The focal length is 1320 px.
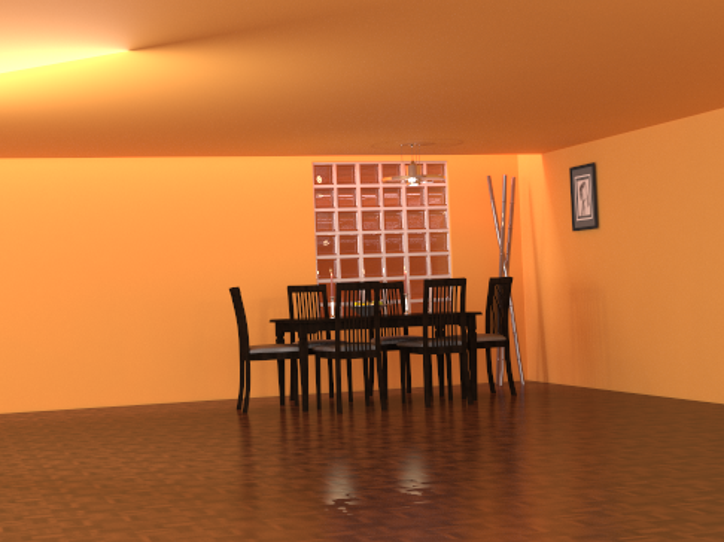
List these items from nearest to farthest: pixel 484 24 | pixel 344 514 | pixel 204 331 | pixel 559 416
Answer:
pixel 344 514 < pixel 484 24 < pixel 559 416 < pixel 204 331

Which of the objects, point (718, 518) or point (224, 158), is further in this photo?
point (224, 158)

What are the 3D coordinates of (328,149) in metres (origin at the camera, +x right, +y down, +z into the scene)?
(-0.23, -0.83, 8.99)

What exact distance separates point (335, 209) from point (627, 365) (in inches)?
97.6

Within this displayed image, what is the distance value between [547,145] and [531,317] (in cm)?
154

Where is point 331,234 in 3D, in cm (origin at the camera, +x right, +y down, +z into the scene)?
(-23, -27, 985)

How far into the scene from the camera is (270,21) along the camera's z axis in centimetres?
469

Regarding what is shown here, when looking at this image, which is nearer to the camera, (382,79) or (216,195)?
(382,79)

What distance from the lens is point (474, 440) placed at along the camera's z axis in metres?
6.42

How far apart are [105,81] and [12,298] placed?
3681mm

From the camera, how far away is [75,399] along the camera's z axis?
922 centimetres

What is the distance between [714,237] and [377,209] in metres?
2.94

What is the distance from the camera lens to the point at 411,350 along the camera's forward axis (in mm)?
8502

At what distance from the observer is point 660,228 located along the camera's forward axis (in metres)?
8.35

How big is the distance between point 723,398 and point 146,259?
4074mm

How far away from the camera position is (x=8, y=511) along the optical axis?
475 cm

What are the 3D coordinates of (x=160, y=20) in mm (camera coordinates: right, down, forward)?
(-706, -878, 4583)

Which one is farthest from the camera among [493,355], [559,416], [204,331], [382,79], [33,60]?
[493,355]

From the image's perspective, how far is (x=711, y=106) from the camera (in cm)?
755

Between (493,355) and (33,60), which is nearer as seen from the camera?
(33,60)

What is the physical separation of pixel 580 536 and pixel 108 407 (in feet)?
19.4

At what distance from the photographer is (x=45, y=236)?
919 centimetres

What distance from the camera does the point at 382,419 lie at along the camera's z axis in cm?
764
